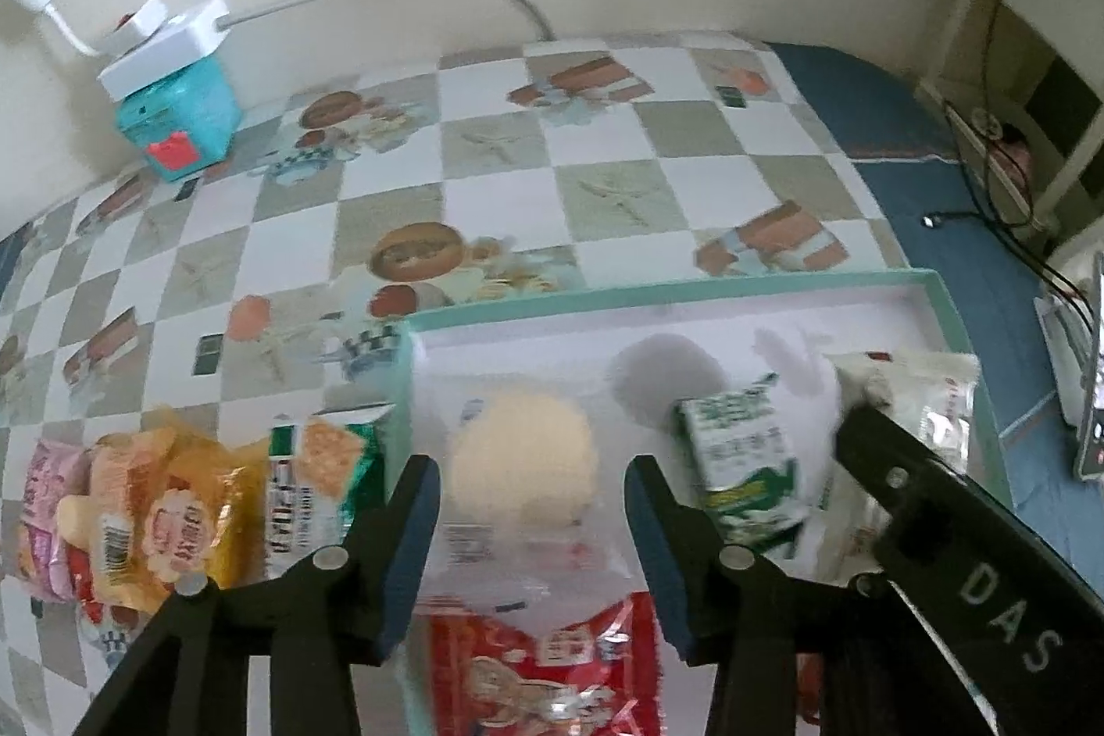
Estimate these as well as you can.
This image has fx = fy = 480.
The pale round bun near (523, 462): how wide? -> 5.2 centimeters.
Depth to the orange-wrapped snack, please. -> 15.5 centimeters.
